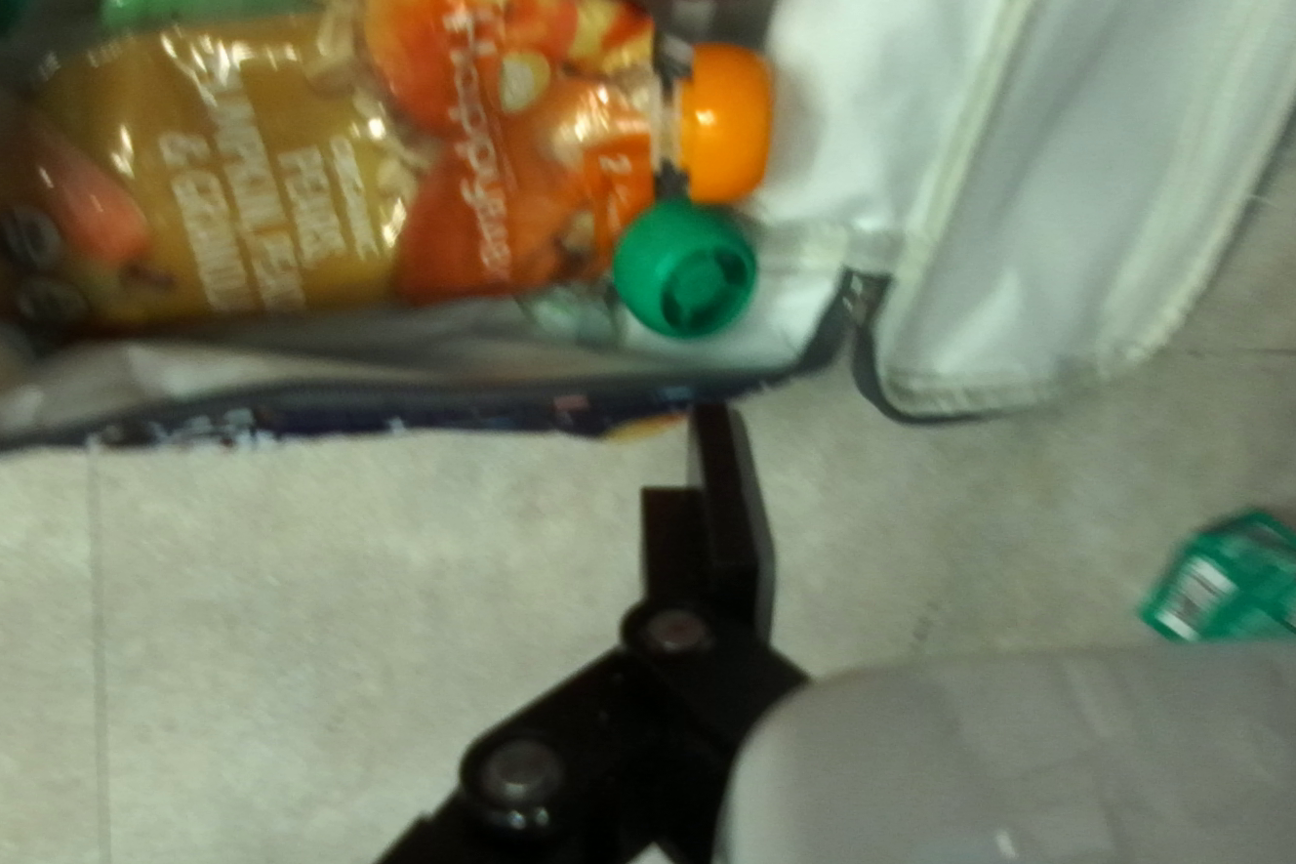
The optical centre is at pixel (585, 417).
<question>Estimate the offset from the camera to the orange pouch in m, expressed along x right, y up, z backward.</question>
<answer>(-0.067, 0.044, -0.200)</answer>
